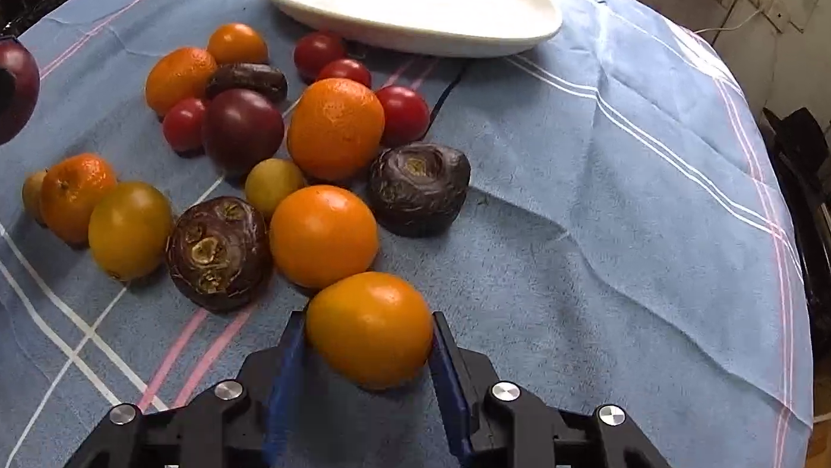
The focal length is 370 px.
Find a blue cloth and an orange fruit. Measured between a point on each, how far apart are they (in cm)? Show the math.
Blue cloth: at (619, 257), depth ~ 15.6 cm
Orange fruit: at (335, 129), depth ~ 13.8 cm
Offset in the image plane ~ 15.1 cm
Depth offset = 15.6 - 13.8 = 1.8 cm
Distance = sqrt(offset in the image plane**2 + depth offset**2) = sqrt(15.1**2 + 1.8**2) = 15.2 cm
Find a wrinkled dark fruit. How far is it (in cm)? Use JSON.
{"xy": [219, 263], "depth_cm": 11.9}
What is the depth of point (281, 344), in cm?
10.1
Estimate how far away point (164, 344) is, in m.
0.12
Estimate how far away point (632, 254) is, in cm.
15.8
